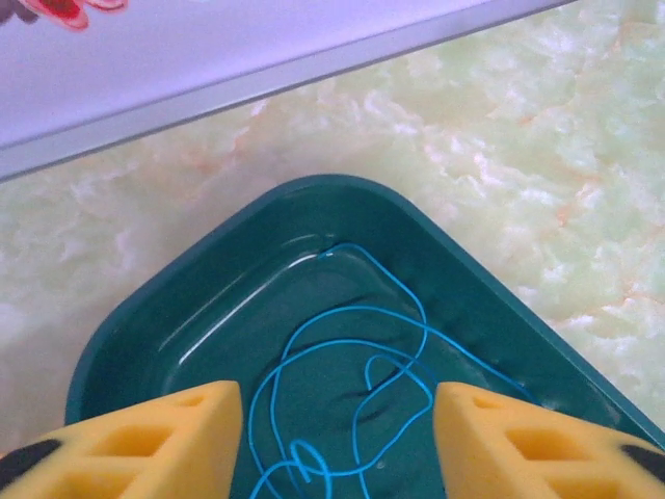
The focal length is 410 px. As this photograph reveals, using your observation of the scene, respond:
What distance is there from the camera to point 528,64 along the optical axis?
301mm

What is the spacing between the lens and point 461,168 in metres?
0.27

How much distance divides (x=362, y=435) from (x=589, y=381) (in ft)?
0.35

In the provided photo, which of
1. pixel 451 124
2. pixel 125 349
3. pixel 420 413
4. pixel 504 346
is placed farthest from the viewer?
pixel 451 124

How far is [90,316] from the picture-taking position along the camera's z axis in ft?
0.73

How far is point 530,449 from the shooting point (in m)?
0.07

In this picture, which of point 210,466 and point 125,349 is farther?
point 125,349

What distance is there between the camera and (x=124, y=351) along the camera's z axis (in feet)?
0.53

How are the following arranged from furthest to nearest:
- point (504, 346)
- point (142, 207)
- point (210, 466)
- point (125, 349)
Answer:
point (142, 207)
point (504, 346)
point (125, 349)
point (210, 466)

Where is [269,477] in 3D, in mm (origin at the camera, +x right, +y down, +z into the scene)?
(-30, 110, 196)

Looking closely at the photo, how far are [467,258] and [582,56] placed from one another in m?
0.24

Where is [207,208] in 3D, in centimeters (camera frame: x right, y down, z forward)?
(-7.6, -2.5, 24.7)

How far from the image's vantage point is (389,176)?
0.26 meters

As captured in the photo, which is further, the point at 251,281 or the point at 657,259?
the point at 657,259

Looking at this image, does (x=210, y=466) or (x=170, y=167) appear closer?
(x=210, y=466)

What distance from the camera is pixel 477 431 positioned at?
0.219 feet

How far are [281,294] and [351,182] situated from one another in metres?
0.08

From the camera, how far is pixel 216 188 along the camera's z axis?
25.2cm

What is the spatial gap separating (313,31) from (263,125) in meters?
0.09

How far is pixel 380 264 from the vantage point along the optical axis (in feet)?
0.72

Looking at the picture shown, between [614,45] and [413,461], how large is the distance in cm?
33.6

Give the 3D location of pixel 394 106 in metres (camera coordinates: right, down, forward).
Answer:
(0.042, -0.098, 0.281)

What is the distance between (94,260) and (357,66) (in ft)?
0.72
